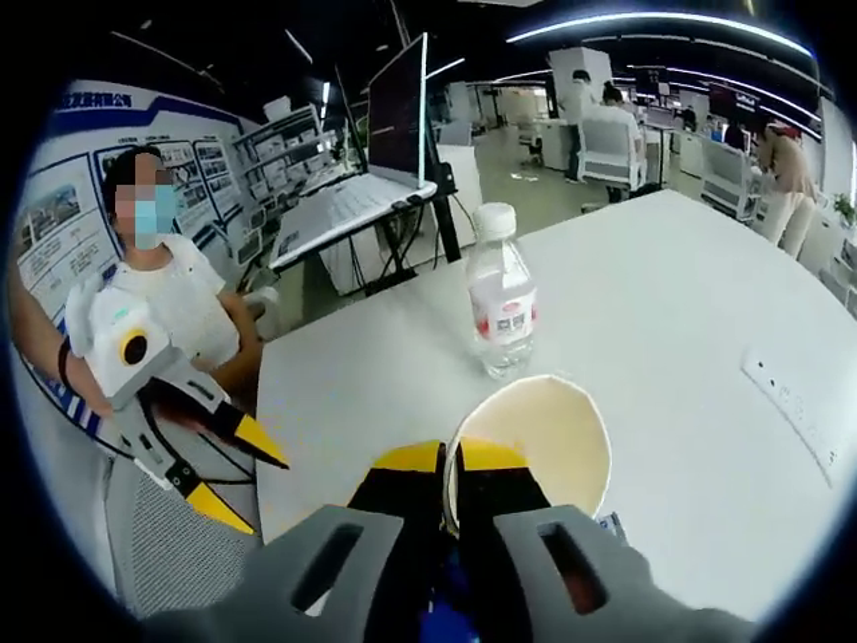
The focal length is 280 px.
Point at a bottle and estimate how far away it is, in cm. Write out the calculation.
Position in the image: (501, 287)
Endpoints: (470, 294), (533, 283)
Size in the image = √((533 − 470)² + (294 − 283)²) = 64 px
True size ≈ 5.2 cm
Depth = focal length × true size / size in the image = 280 × 5.2 / 64 = 22.8 cm
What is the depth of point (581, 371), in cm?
27.1
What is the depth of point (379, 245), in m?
1.749
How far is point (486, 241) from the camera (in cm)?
20.1
